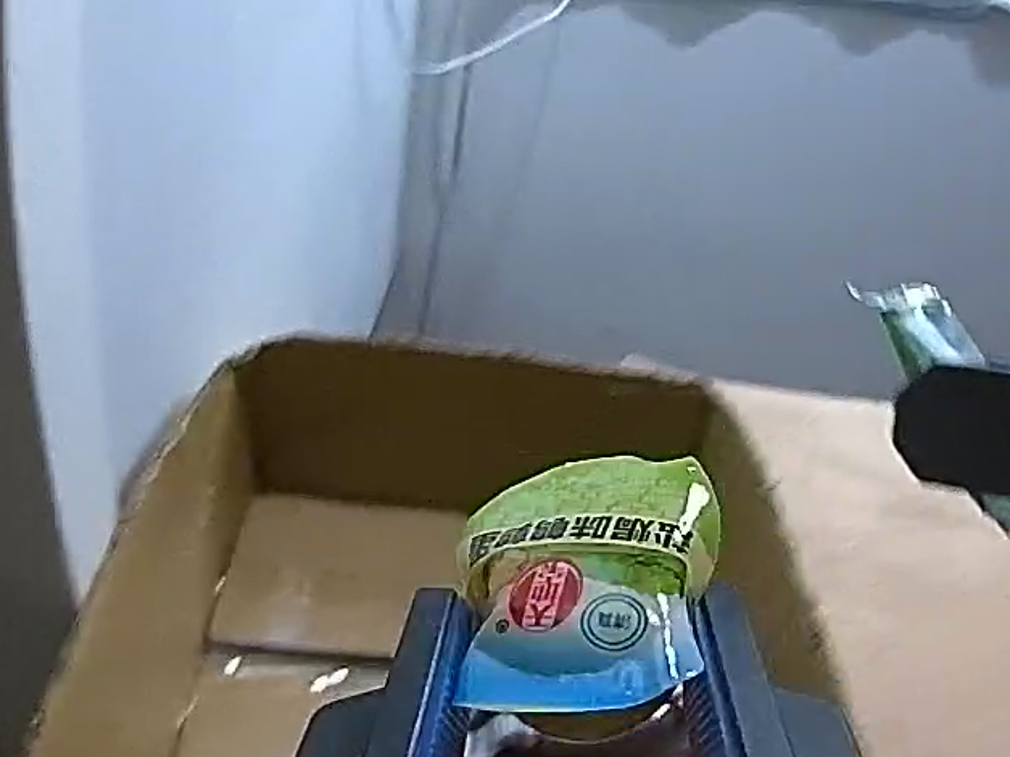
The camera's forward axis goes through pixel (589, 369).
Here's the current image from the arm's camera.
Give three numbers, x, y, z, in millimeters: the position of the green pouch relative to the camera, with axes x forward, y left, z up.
(117, -2, -24)

